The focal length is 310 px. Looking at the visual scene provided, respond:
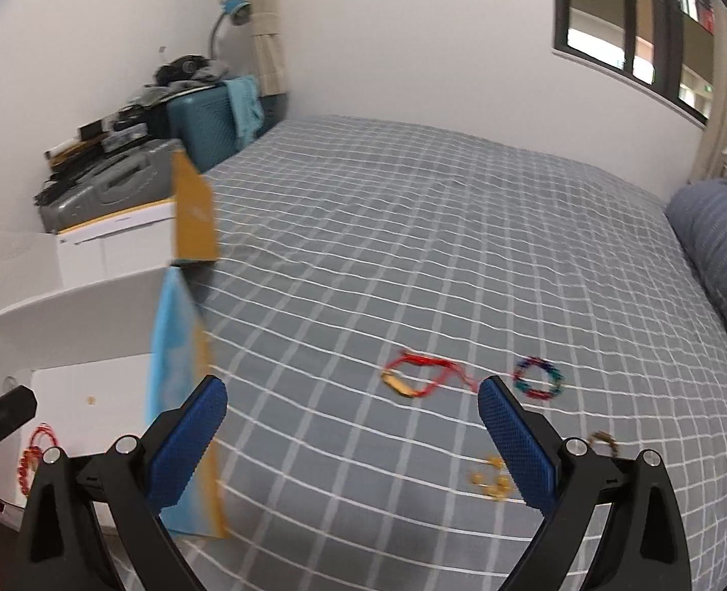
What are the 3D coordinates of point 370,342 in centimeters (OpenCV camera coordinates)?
(0.8, 5.5, 36.0)

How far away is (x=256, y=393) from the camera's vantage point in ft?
0.98

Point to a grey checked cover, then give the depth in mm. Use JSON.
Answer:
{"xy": [424, 246], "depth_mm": 529}

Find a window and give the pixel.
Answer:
(636, 28)

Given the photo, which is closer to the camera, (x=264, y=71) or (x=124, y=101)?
(x=124, y=101)

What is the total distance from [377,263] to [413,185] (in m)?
0.34

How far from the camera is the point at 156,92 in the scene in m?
0.64

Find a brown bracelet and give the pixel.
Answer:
(603, 440)

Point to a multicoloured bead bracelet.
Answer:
(538,378)

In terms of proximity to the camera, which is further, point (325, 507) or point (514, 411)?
point (325, 507)

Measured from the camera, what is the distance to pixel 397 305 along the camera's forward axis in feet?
1.35

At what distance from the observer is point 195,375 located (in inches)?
10.15

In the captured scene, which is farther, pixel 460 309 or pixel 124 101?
pixel 124 101

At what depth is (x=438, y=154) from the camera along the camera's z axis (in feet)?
2.73

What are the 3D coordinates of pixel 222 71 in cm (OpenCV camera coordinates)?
(-46.9, -75.5, 76.9)

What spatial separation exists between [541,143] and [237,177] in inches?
39.00

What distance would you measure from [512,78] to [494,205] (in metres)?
0.55

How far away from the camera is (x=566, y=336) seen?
1.229 ft

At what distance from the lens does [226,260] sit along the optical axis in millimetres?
476

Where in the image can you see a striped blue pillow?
[717,246]

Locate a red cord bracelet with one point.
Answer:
[415, 376]

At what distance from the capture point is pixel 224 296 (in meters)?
0.41

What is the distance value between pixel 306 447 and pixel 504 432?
221mm
